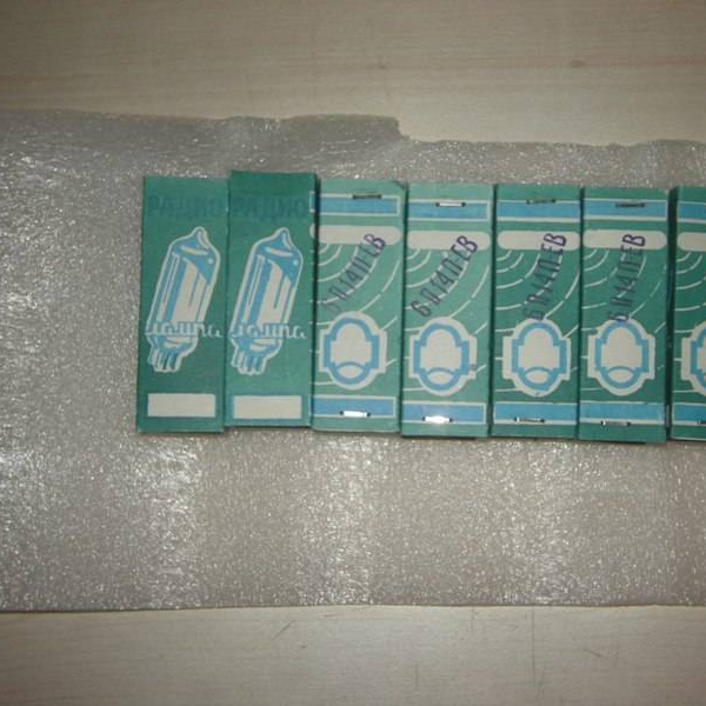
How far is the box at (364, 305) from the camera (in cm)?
40.3
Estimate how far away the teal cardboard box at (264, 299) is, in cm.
40.2
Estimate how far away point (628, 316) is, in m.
0.392
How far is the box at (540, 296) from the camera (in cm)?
40.4
